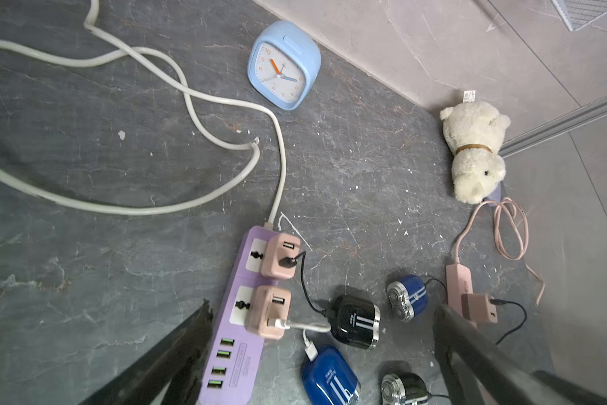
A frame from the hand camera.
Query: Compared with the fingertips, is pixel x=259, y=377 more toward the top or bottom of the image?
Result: Pixel x=259, y=377 is closer to the bottom edge than the fingertips.
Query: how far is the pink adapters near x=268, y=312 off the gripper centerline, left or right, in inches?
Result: Close to 2 in left.
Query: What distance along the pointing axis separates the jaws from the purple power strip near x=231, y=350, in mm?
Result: Something like 68 mm.
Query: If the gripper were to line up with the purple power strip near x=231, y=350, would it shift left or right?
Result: The answer is left.
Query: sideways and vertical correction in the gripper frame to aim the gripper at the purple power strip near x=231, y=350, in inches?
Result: It's 3 in left and 5 in down in the gripper's frame.
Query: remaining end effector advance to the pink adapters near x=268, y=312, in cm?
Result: Still 7 cm.
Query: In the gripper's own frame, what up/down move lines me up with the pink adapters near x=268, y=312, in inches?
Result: In the end effector's frame, the vertical correction needed to align with the pink adapters near x=268, y=312 is 4 in down.
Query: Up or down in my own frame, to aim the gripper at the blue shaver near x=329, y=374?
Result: To aim directly at the blue shaver near x=329, y=374, the end effector must shift, in its own frame, down.
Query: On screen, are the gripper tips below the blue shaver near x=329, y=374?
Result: No.
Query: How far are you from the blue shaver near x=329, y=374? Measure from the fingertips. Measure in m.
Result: I'd put it at 0.22 m.
